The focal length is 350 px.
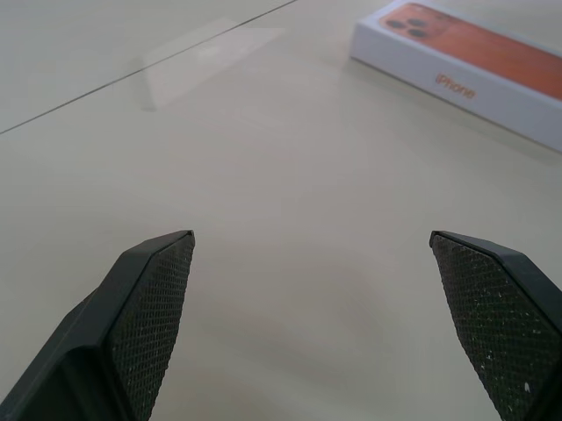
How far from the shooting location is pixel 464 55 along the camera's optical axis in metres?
0.25

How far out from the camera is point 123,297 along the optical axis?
0.205 ft

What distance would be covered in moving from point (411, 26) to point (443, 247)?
244 millimetres

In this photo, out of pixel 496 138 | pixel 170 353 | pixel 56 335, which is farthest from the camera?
pixel 496 138

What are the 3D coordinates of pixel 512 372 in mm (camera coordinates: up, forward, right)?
(-31, 67, 45)

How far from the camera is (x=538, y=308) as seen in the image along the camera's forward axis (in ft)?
0.20

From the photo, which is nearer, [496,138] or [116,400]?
[116,400]

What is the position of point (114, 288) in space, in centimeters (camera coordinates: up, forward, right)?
(-1.4, 6.4, -3.1)

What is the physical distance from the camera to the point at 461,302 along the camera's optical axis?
8.7 centimetres

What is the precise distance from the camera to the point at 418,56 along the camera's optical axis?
257mm

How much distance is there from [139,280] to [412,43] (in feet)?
0.88

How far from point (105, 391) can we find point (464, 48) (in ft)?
1.00

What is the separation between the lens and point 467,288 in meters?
0.08

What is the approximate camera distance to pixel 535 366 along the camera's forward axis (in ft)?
0.20

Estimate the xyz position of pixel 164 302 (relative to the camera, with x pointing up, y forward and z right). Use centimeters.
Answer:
(-2.0, 7.8, -2.6)

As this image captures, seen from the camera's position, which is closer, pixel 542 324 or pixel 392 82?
pixel 542 324

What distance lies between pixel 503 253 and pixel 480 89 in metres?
0.21

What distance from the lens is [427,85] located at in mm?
264

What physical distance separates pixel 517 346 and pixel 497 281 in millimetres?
13

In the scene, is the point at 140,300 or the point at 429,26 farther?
the point at 429,26

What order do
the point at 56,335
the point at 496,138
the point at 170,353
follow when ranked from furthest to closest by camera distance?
the point at 496,138
the point at 170,353
the point at 56,335

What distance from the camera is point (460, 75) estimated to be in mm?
246
